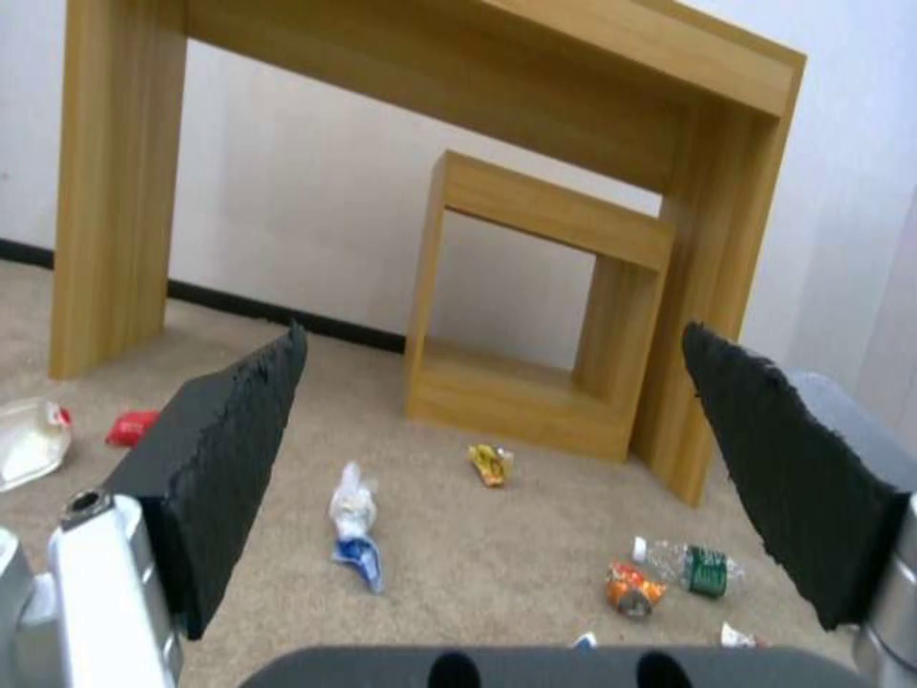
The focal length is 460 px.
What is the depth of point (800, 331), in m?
1.77
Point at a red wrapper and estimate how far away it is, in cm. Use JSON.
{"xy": [122, 433], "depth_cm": 69.8}
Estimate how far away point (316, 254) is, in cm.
147.4
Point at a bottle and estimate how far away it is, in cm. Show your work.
Location: (705, 571)
Edges: (633, 553), (738, 580)
Apparent size = sqrt((738 - 633)^2 + (580 - 553)^2) = 108 px
Real size ≈ 18.1 cm
Depth = focal length * real size / apparent size = 460 * 18.1 / 108 = 77.1 cm
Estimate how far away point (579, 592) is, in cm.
68.5
